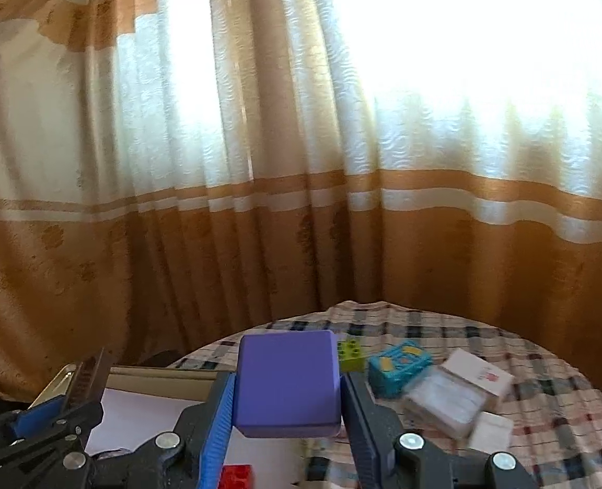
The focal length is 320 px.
How much farther pixel (242,109) is than the light-looking purple block near (288,387) from the camera: 0.55 m.
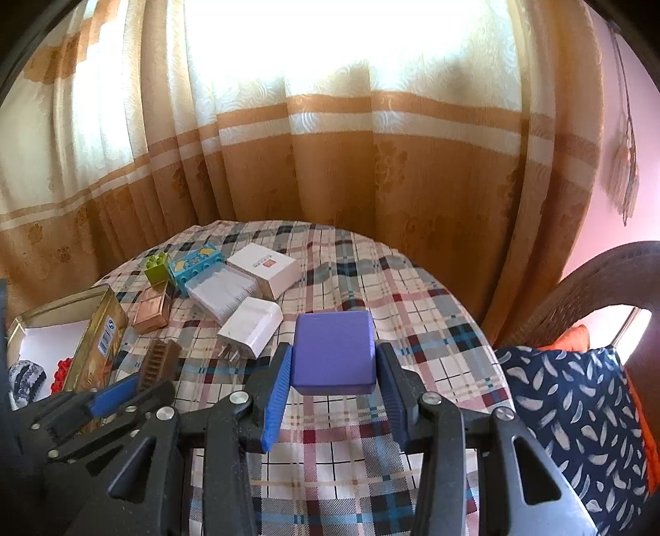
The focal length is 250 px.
How much farther pixel (516,280) is than the purple block near (335,354) from the camera: 0.20 m.
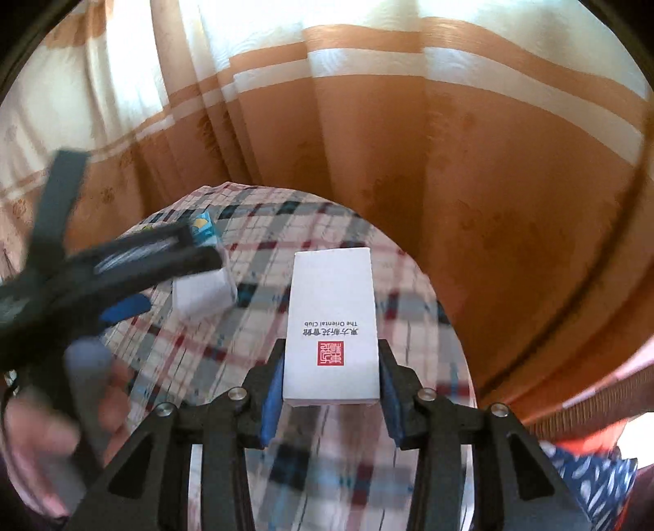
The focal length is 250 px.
How much farther pixel (464,188) is than pixel (225,358) from the camera: 0.06 m.
